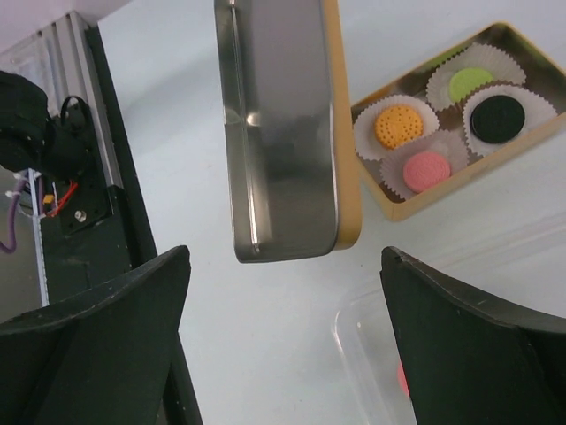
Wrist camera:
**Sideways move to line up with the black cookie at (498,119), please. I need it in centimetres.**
It comes to 20.3 cm to the right.

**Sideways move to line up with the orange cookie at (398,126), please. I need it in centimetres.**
It comes to 11.6 cm to the right.

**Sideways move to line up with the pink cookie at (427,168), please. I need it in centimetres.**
It comes to 13.9 cm to the right.

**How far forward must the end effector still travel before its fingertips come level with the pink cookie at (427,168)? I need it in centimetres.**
Roughly 16.8 cm ahead of the tips.

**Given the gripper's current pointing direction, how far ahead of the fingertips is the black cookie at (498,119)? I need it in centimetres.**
Estimated 19.6 cm.

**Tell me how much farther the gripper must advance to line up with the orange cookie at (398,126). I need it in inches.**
It's 8.4 in.

